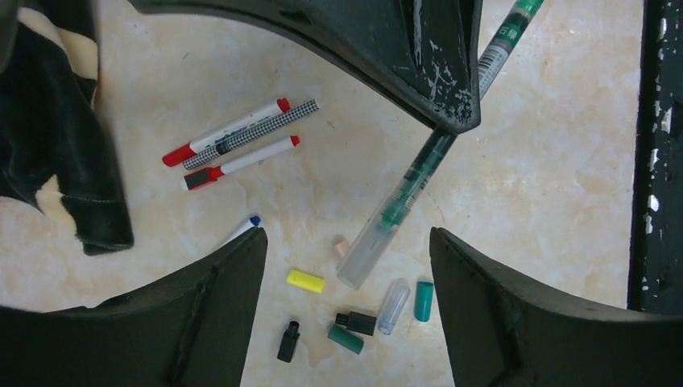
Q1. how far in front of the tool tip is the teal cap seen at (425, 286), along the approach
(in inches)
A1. 1.6 inches

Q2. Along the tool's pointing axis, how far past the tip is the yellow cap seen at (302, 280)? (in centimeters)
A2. 5.1 centimeters

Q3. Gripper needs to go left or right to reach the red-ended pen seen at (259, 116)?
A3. Left

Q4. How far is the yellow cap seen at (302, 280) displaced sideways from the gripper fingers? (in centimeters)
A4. Left 3.8 centimeters

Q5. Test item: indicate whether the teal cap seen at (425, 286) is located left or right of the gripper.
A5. Right

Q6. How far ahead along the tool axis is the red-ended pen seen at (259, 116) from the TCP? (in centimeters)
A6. 15.2 centimeters

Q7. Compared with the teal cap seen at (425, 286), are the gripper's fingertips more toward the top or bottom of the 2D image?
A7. Top

